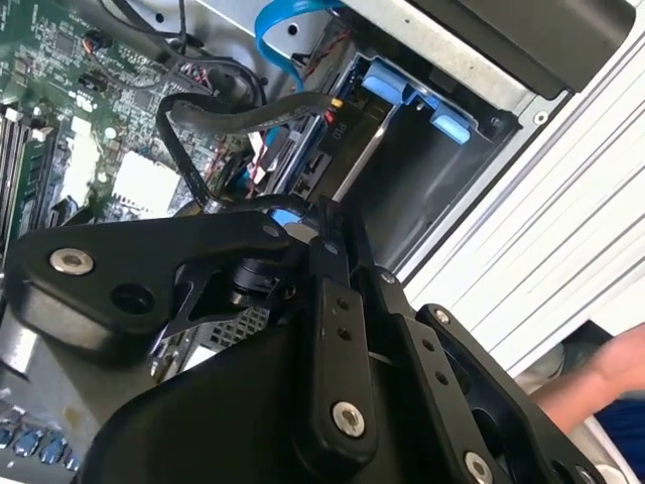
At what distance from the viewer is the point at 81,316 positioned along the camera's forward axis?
0.065 meters

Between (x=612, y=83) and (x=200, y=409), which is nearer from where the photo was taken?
(x=200, y=409)

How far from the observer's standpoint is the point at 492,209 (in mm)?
351

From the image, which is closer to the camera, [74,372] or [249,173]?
[74,372]

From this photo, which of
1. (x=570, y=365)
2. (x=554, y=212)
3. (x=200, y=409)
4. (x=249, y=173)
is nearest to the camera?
(x=200, y=409)

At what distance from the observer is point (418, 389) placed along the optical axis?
0.079 meters

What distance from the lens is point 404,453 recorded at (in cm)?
7.2

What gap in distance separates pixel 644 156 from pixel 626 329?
1.186ft

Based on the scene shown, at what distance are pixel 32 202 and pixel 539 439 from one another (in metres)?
0.385

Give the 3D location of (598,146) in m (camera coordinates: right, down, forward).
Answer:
(0.222, -0.075, 0.317)

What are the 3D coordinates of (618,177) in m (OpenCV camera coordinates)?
(0.247, -0.052, 0.328)

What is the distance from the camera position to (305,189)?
0.187m

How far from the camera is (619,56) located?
0.283 meters

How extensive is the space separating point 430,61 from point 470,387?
0.354 feet

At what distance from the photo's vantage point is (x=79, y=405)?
63 mm

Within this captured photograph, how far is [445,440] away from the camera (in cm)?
6.8

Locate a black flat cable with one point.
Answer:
[233, 106]

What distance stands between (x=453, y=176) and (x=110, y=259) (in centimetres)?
15.8
